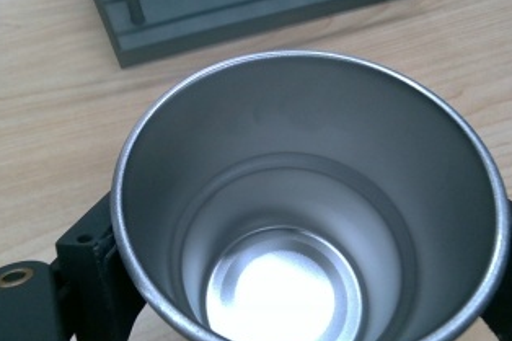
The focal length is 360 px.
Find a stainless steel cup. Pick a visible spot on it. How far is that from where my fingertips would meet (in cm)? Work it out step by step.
Where the fingertips would meet: pixel (290, 195), depth ≈ 11.2 cm
Stainless steel cup: pixel (310, 214), depth ≈ 11.4 cm
Ahead = object depth - fingertip depth = 11.4 - 11.2 = 0.2 cm
Right of the fingertips ≈ 0.7 cm
Down from the fingertips ≈ 0.6 cm
Distance = sqrt(ahead^2 + right^2 + down^2) = sqrt(0.2^2 + 0.7^2 + 0.6^2) = 0.9 cm
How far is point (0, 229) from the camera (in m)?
0.173
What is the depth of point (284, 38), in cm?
24.5
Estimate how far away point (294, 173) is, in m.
0.103
